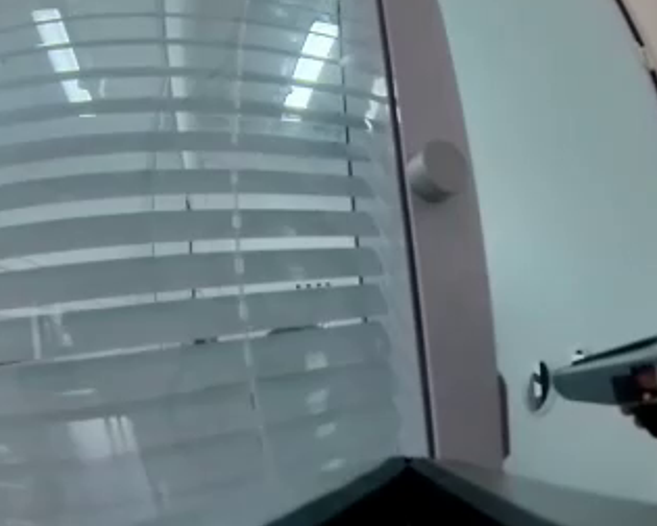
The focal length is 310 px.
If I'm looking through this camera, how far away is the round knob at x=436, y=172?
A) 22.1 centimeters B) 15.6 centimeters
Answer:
B)
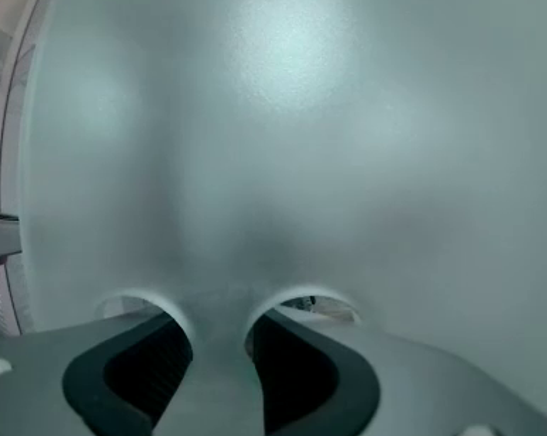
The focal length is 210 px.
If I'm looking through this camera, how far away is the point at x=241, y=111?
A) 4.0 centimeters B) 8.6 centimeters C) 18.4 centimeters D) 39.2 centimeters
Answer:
B)
